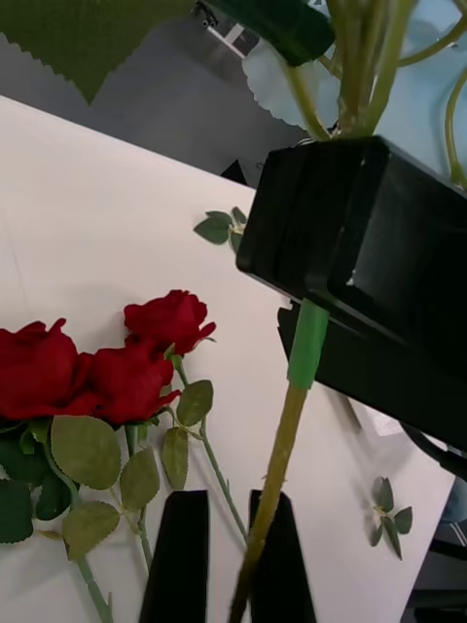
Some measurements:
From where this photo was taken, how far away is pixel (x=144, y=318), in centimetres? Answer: 35.9 centimetres
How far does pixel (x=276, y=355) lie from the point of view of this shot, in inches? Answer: 22.2 inches
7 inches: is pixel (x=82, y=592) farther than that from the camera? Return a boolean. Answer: true
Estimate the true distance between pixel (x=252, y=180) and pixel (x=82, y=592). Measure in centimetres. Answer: 228.7 centimetres
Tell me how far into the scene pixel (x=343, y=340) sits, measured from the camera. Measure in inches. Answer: 4.5 inches
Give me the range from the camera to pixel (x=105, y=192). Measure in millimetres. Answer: 463 millimetres
